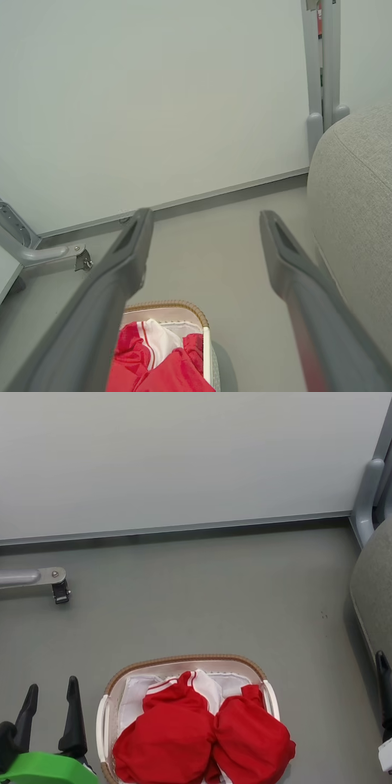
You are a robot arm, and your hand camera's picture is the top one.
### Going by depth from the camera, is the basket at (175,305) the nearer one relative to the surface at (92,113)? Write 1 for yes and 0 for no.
1

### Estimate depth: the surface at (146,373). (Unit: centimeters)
40.2

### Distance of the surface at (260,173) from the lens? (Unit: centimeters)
79.8

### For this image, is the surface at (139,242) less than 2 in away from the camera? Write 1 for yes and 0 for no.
0

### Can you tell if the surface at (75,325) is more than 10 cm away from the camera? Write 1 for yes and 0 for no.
0

